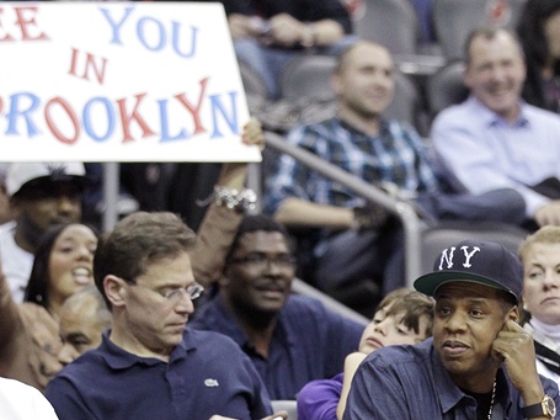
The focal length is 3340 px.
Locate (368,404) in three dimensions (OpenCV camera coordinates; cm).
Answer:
(24, 52, 896)

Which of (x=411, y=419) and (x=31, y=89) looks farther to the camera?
(x=31, y=89)

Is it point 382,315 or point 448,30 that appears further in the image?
point 448,30

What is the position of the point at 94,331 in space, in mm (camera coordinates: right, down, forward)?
(-622, 408, 11180)

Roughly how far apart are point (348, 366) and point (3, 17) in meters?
2.75

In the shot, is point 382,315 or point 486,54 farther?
point 486,54

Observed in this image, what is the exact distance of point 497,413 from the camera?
361 inches

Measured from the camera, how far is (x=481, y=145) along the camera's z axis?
16468 millimetres

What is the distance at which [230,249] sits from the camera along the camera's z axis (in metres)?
12.8

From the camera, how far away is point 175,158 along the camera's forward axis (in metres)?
11.9

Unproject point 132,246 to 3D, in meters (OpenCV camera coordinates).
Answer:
(-0.44, 0.11, 10.03)

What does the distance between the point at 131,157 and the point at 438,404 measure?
308 cm

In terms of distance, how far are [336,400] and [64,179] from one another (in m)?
3.14

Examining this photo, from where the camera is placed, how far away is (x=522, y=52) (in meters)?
18.1

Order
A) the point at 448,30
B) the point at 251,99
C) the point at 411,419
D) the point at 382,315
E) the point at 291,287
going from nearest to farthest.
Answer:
1. the point at 411,419
2. the point at 382,315
3. the point at 291,287
4. the point at 251,99
5. the point at 448,30

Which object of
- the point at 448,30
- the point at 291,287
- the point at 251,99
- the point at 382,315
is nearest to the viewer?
the point at 382,315

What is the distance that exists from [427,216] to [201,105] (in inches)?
123

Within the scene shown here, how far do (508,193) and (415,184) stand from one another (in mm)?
865

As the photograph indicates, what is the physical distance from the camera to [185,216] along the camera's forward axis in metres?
15.3

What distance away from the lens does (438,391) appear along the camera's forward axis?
902cm

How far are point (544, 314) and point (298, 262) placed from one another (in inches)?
168

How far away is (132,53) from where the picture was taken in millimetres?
12500

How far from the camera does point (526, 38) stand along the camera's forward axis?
18.3 meters
